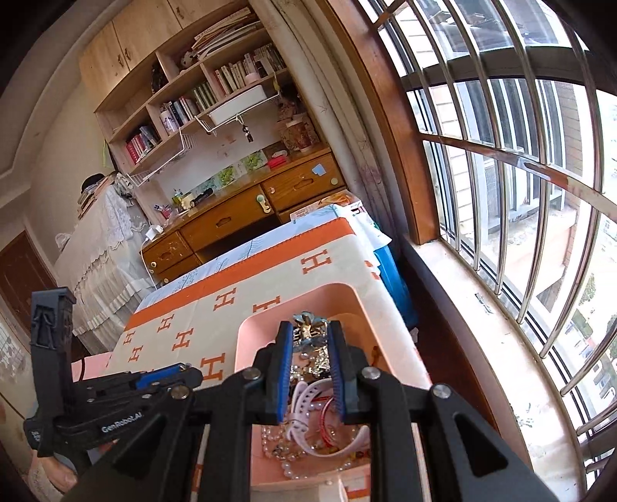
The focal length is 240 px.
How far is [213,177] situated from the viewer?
1.435 meters

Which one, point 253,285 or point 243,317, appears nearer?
point 243,317

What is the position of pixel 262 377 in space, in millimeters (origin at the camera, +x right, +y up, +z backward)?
(-17, -40, -78)

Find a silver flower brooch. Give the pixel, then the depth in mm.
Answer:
(309, 328), 236 mm

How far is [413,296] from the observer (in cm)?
103.2

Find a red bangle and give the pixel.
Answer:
[328,421]

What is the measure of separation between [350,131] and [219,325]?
85.1cm

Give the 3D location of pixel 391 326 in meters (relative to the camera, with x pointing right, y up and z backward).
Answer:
(0.081, -0.060, -0.218)

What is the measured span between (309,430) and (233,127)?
158.5cm

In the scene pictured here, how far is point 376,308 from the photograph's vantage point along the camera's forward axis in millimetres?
245

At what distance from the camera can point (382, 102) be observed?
562mm

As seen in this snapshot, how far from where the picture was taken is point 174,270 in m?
1.180

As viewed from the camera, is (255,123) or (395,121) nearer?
(395,121)

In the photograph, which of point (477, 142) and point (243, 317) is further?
point (477, 142)

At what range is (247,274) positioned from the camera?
43.5 cm

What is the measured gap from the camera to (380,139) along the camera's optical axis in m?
0.731

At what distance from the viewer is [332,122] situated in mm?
819

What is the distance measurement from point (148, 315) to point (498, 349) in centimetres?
89.3

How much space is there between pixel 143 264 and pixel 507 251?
1717mm

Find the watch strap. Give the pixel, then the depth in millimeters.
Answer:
(309, 398), 169 millimeters

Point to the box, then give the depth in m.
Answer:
(247,340), 0.238 m
